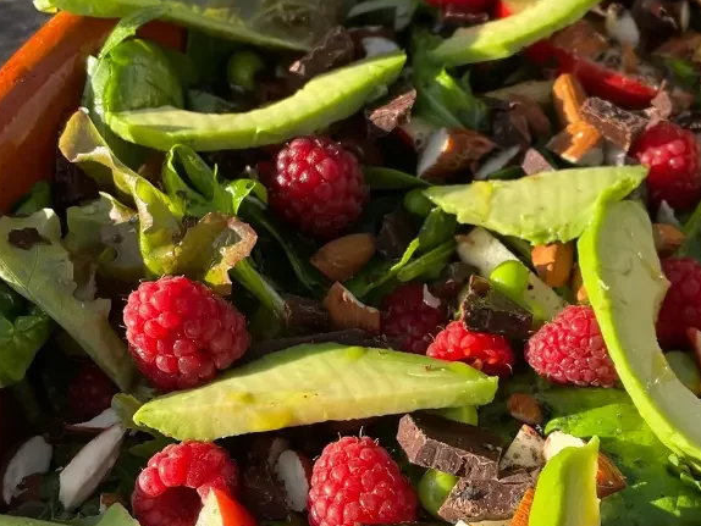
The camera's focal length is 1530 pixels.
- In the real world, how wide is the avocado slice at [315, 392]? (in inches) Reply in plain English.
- Looks like 0.6 inches.
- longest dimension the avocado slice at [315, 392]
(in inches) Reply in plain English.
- Somewhere around 2.7 inches.
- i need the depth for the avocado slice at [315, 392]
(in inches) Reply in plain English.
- I'd estimate 11.5 inches.
